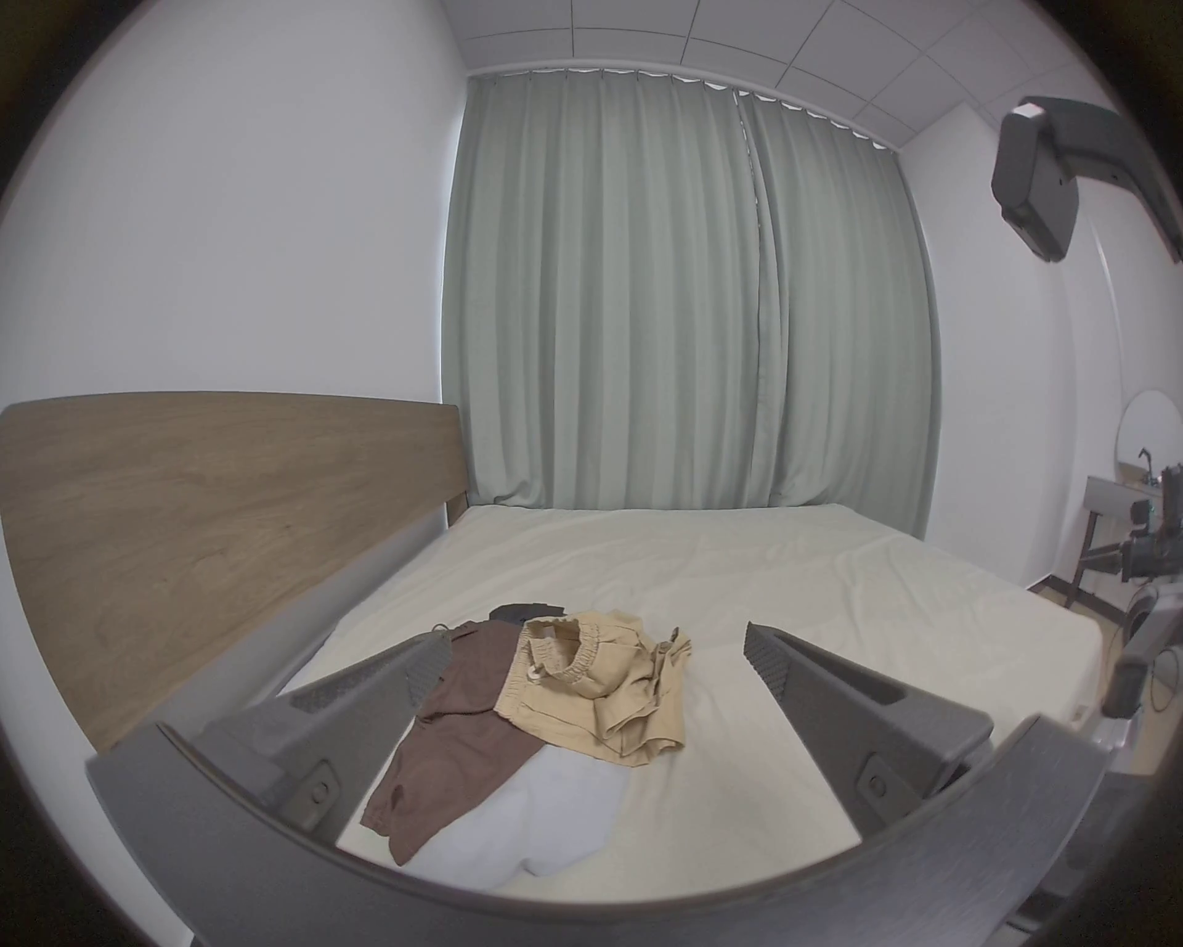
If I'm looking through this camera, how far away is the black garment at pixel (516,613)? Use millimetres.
approximately 586 mm
